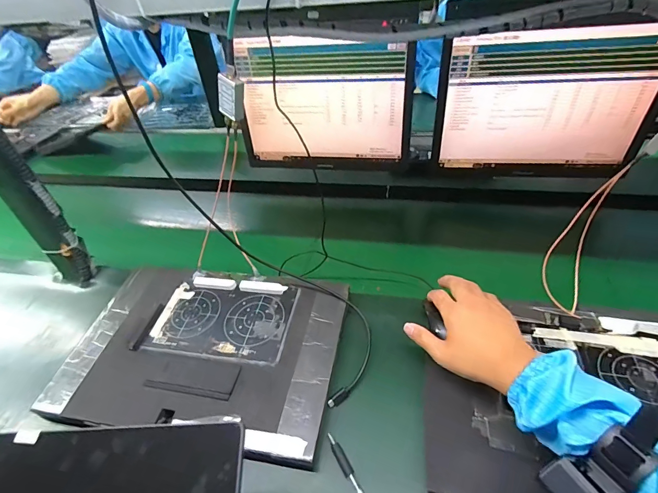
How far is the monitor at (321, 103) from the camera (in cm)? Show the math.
Endpoints: (243, 102), (410, 102)
Physical size ≈ 34.3 cm
Apparent size = 410 - 243 = 167 px
Focal length ≈ 360 px
Distance = focal length * physical size / apparent size = 360 * 34.3 / 167 = 73.9 cm
